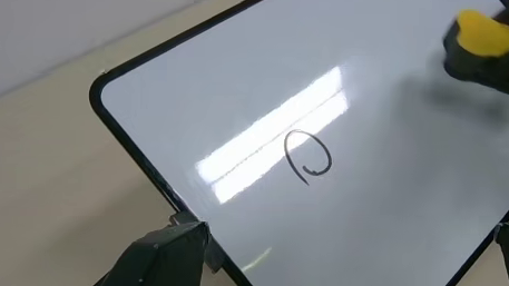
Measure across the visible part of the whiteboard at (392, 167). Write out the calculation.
Physical size ~ 19.5 cm
Edges: (255, 0), (470, 262)
Size in pixels = sqrt((470 - 255)**2 + (262 - 0)**2) = 339 px
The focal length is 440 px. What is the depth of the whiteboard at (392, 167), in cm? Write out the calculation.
Depth = focal length * physical size / size in pixels = 440 * 19.5 / 339 = 25.3 cm
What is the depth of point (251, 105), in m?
0.231
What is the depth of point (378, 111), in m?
0.258
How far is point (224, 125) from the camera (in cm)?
22.4
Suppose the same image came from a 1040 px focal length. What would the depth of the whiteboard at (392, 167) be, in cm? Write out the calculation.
Depth = focal length * physical size / size in pixels = 1040 * 19.5 / 339 = 59.8 cm
